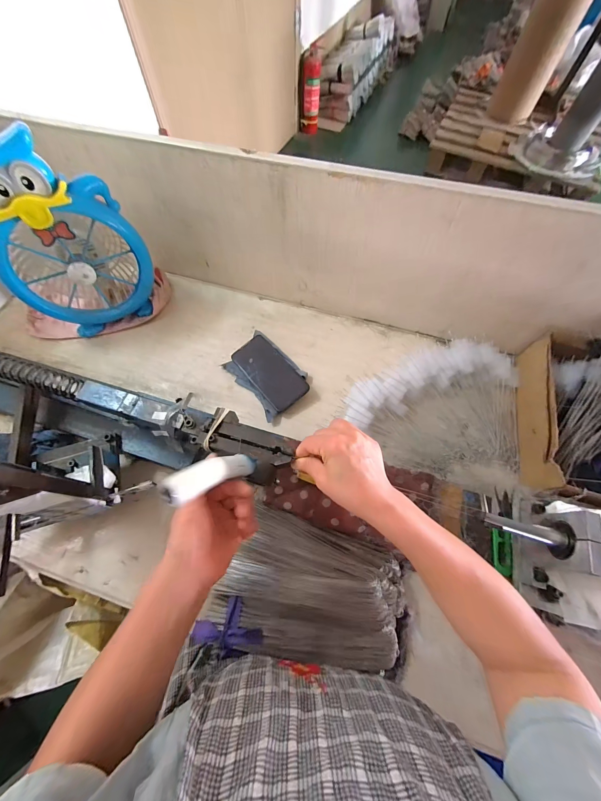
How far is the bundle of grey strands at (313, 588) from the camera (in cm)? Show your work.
Edges: (201, 611), (399, 654)
Actual span across the line of sight: about 27.9 cm
Apparent span = sqrt((399 - 201)^2 + (654 - 611)^2) = 203 px
Focal length: about 290 px
Distance from the camera = focal length * actual span / apparent span = 290 * 27.9 / 203 = 39.9 cm
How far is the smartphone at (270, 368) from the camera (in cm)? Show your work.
Edges: (244, 344), (297, 401)
Actual span across the line of sight: about 15.0 cm
Apparent span = sqrt((297 - 244)^2 + (401 - 344)^2) = 78 px
Distance from the camera = focal length * actual span / apparent span = 290 * 15.0 / 78 = 55.8 cm
